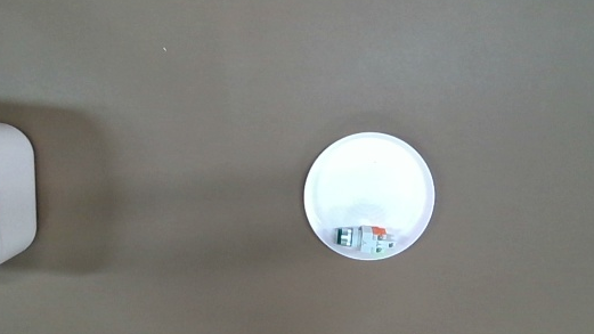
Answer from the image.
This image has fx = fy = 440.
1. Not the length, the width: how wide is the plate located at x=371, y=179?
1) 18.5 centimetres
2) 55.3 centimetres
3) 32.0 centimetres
1
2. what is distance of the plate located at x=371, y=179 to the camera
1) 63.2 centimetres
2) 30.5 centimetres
1
